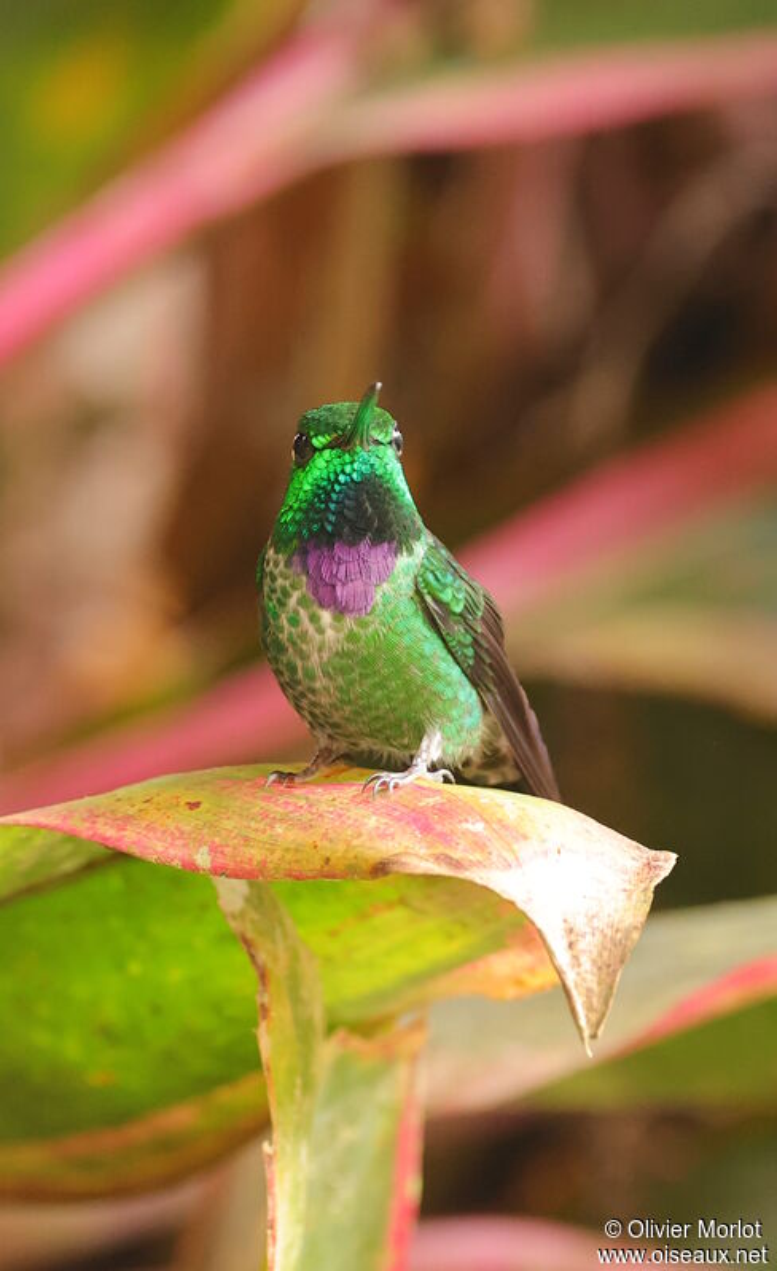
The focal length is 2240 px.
Input: How far is the green hummingbird at column 384, row 623 from where the picture was taken in cm?
Output: 40 cm
Input: What distance is there between the green hummingbird at column 384, row 623 and point column 118, row 1037 in cm?
Output: 9 cm
Input: Can you tell how far point column 118, row 1037 is from the camera in cm?
Output: 38 cm
Input: More than 78 cm between the camera and point column 441, row 930? (Y/N)
Output: N
Input: What is the distance between the camera and point column 408, row 700 in cm?
Output: 40 cm
